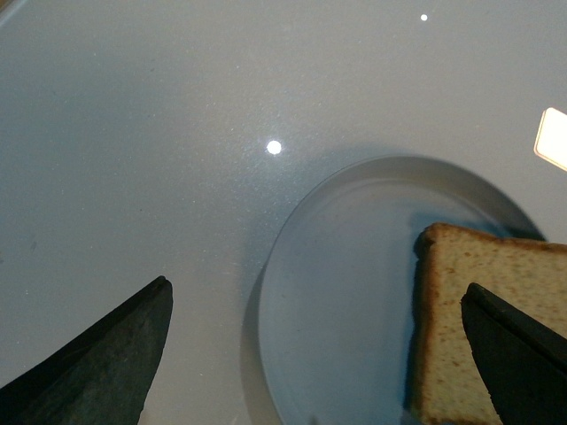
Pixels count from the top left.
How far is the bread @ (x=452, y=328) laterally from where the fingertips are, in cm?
right 8.5 cm

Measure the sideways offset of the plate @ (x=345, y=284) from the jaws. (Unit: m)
right 0.029 m

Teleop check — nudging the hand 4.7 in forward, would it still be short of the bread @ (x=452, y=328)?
no

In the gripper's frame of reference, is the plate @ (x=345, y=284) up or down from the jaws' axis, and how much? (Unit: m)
down 0.073 m

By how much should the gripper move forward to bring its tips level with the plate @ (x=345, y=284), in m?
0.087 m

